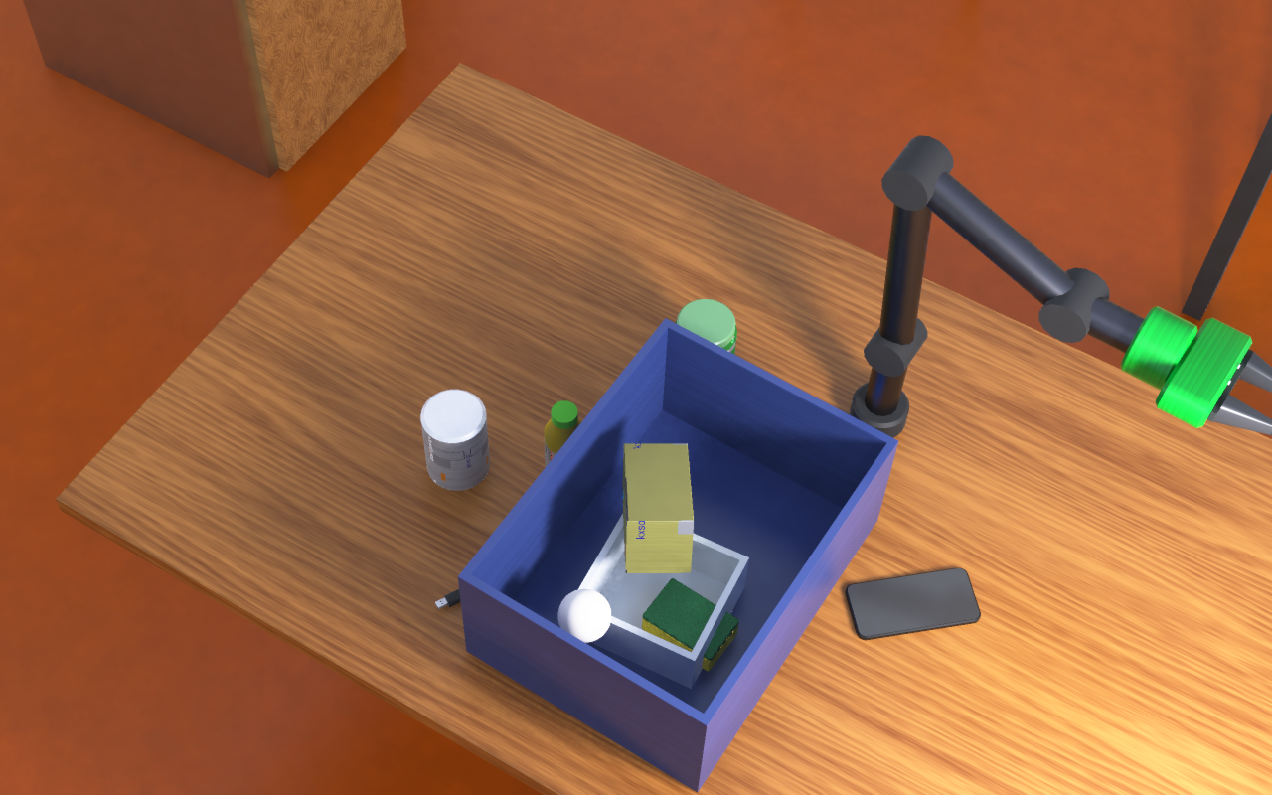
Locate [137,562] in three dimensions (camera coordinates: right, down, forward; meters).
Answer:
(-0.778, 0.258, 2.811)

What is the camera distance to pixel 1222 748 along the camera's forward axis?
1945 mm

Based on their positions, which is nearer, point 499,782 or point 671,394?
point 671,394

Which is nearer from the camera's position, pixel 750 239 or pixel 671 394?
pixel 671 394

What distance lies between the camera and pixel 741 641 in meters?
2.000

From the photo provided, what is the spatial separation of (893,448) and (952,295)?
403 millimetres

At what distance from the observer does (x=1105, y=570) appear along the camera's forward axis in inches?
81.35

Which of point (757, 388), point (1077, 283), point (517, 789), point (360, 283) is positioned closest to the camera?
point (1077, 283)

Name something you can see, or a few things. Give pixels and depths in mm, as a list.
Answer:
- can (455, 439): 2015 mm
- sponge (688, 621): 1972 mm

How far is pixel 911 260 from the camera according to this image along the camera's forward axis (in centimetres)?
190.6

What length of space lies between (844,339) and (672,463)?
0.392 metres

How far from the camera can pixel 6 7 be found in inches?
137.60

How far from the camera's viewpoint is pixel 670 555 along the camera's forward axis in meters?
1.917

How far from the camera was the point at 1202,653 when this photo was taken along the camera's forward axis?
79.12 inches

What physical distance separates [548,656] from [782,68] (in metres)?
1.867

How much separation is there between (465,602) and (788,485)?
44.0 centimetres

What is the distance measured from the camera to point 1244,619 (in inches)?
80.13

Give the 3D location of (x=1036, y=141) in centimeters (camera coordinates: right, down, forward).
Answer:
(75.0, -47.8, 336.5)
